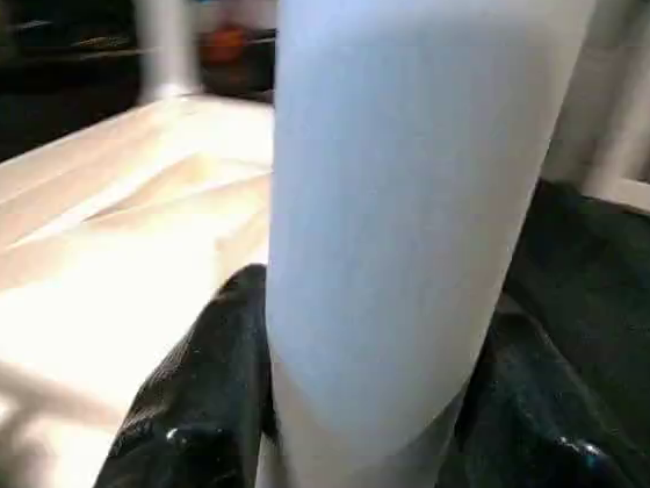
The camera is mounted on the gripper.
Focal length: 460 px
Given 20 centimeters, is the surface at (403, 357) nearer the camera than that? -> yes
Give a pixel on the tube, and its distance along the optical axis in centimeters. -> (402, 206), 6.2 centimeters
